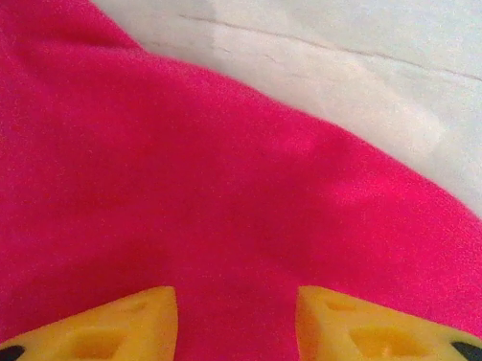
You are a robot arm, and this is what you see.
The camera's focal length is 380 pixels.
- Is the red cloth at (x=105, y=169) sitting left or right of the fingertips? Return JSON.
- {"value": "left"}
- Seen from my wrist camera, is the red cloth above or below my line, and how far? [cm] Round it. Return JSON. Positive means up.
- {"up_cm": 3}
